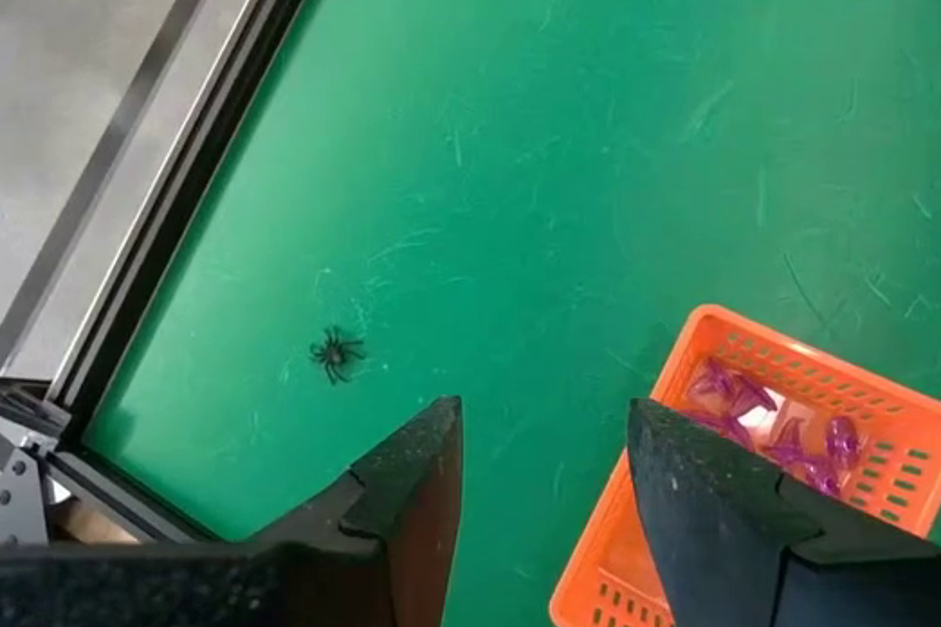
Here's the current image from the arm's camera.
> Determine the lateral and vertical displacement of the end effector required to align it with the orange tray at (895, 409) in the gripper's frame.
157 mm right / 62 mm down.
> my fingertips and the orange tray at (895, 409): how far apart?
207 mm.
